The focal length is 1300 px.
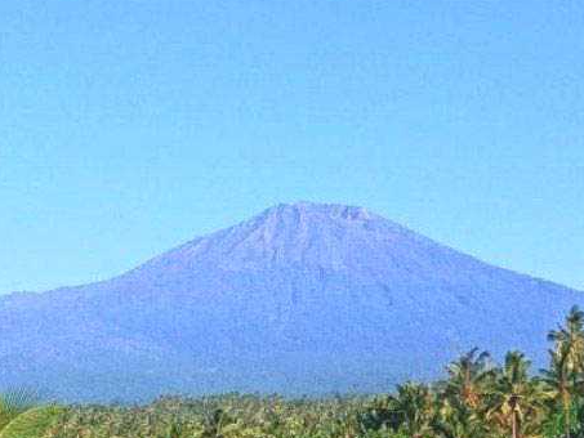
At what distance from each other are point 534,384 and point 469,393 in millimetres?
4668

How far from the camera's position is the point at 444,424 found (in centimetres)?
6449

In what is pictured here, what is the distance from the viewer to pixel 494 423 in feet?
227

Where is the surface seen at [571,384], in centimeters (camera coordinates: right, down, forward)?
(1680, 995, 7812)

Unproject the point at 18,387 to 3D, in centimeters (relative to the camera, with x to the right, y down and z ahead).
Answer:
(-262, 161, 1246)

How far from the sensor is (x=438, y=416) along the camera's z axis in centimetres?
6911

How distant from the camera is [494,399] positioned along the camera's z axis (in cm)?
7084

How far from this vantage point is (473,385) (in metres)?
73.8

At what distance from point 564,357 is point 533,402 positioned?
248 inches

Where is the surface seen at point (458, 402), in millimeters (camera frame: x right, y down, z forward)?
(9293, 10263, 72626)

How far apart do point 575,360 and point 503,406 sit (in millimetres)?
10977

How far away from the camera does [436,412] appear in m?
70.0

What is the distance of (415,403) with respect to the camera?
71.7 metres

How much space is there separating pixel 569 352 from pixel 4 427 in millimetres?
71719

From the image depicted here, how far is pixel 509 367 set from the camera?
248ft

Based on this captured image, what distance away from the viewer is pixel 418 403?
71616mm
